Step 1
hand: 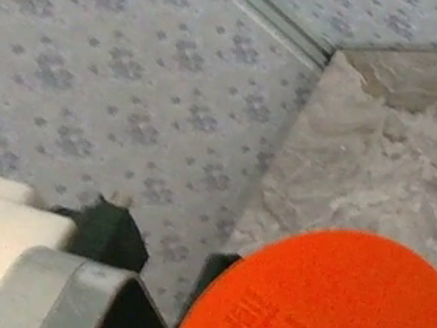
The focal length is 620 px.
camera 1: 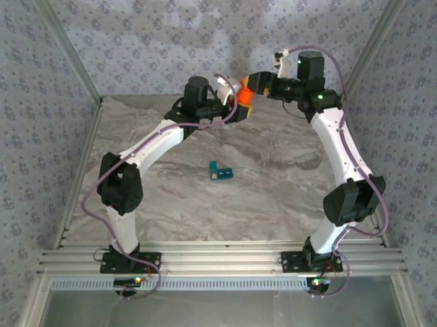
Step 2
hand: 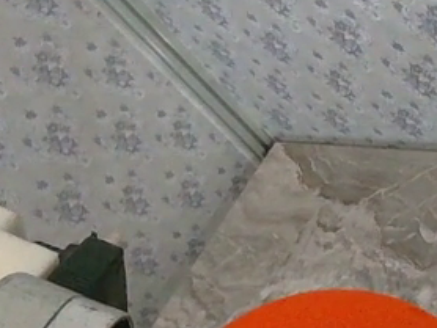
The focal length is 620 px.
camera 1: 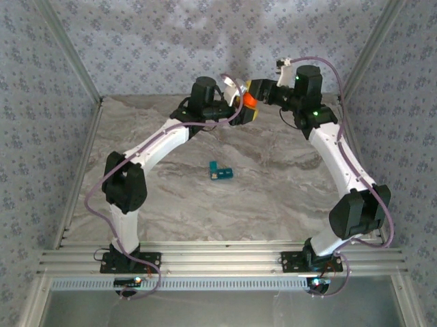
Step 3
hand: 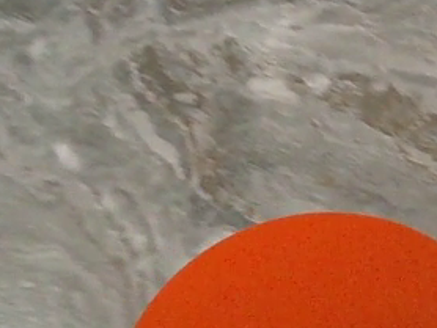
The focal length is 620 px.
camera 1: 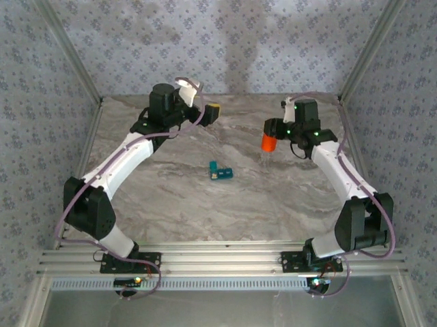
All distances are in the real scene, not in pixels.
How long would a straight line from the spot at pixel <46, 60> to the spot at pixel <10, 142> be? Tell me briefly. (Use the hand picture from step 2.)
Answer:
About 109 mm, straight-line.
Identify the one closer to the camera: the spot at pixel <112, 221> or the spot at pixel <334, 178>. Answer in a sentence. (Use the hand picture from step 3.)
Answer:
The spot at pixel <334, 178> is nearer the lens.
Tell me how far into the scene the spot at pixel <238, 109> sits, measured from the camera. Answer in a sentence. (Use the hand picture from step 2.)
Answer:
It's roughly 917 mm from the lens.
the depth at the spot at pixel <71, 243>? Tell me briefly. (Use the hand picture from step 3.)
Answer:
416 mm.
